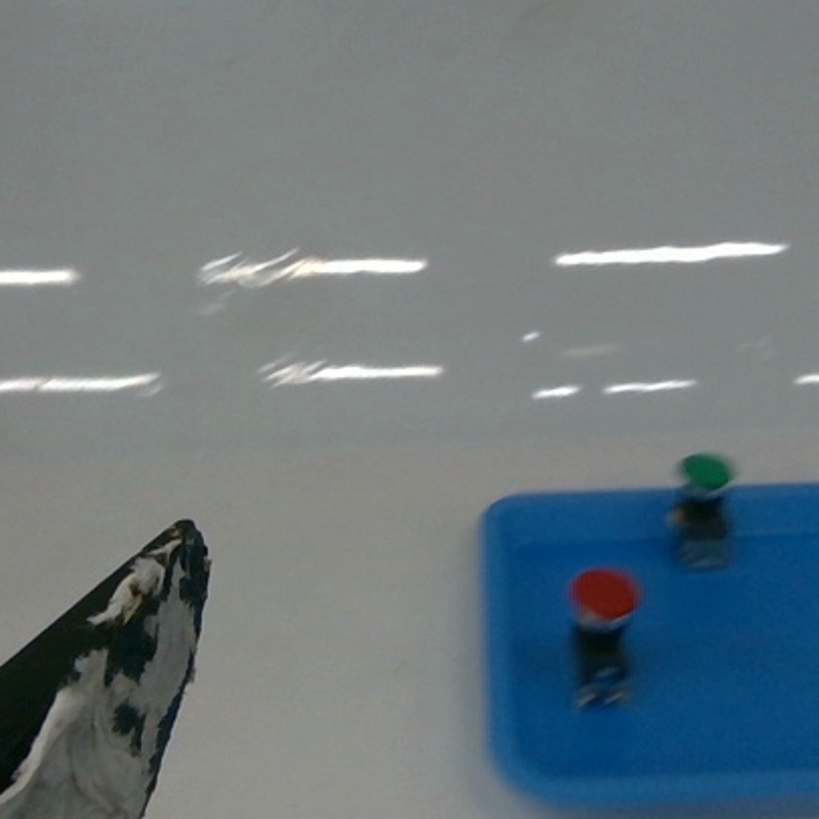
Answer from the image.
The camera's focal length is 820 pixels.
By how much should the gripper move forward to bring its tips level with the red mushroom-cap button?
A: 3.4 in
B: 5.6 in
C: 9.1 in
C
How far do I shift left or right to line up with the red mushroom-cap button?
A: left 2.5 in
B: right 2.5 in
B
